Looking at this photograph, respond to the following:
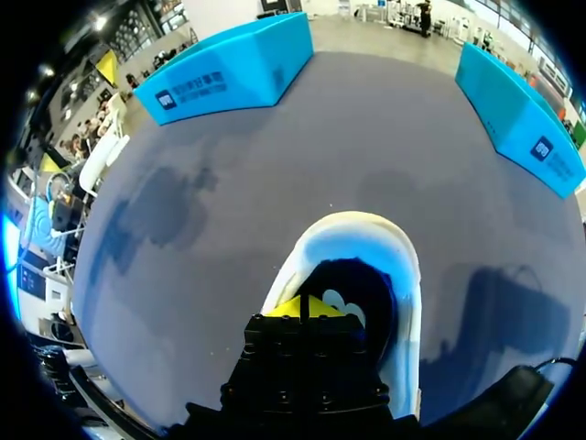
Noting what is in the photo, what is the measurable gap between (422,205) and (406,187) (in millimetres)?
27

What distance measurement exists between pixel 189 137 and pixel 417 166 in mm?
388

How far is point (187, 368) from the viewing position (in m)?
0.15

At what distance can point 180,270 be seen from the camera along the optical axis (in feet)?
0.64

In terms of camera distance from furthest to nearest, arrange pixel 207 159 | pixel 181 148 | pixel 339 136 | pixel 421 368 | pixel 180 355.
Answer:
1. pixel 181 148
2. pixel 207 159
3. pixel 339 136
4. pixel 180 355
5. pixel 421 368

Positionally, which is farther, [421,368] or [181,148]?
[181,148]

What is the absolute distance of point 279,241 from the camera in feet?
0.63

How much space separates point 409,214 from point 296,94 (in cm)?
27.7

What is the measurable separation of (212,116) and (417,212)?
15.10 inches

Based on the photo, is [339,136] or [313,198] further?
[339,136]

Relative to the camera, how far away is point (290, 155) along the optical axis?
0.23m

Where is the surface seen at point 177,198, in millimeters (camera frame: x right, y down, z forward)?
(-191, -40, 238)

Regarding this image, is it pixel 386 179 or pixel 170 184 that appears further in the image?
pixel 170 184

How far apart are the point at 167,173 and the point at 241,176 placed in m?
0.17

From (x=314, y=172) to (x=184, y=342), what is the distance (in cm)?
25.4

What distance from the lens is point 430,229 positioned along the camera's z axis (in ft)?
0.57

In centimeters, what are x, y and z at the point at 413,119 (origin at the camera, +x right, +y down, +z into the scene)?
(16.8, -16.5, 23.4)

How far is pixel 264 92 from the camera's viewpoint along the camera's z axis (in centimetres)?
25.4

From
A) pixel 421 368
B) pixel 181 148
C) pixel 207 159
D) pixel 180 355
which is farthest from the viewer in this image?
pixel 181 148

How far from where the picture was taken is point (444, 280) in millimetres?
152

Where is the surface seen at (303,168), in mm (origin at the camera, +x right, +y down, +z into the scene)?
(-3, -67, 221)

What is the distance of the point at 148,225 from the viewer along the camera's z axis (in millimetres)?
231

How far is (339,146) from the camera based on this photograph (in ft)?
0.75
